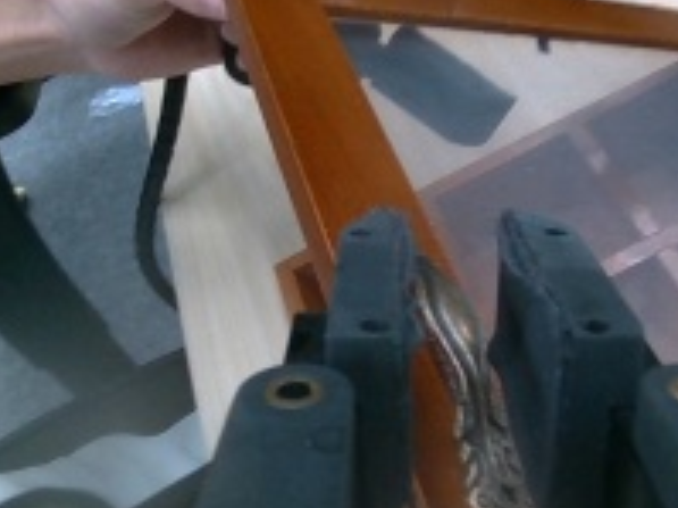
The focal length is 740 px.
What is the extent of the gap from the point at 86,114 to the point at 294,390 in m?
1.959

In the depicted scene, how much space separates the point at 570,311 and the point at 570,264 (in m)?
0.012

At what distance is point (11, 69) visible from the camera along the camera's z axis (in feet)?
1.107

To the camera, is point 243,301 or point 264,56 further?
point 243,301

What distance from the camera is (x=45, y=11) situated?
30.4cm

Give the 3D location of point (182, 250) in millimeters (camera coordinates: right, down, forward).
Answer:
(-81, -2, 392)

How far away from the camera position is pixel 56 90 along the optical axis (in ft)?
6.593

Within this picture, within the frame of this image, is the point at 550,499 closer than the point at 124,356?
Yes

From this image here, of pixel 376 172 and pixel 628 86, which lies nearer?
pixel 376 172

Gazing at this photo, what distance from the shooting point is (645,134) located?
0.221 m

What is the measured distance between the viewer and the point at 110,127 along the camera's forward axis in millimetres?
1825

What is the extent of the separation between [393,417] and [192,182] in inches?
13.91

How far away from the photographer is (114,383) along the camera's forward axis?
570 mm

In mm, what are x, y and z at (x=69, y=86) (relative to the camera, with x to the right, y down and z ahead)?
(-709, -444, 1989)

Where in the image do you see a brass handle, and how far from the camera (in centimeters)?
[461,383], 10.6 centimeters

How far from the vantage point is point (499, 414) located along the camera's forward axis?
10.0cm

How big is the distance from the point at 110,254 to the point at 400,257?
157.1 centimetres

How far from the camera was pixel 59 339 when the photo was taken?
22.31 inches
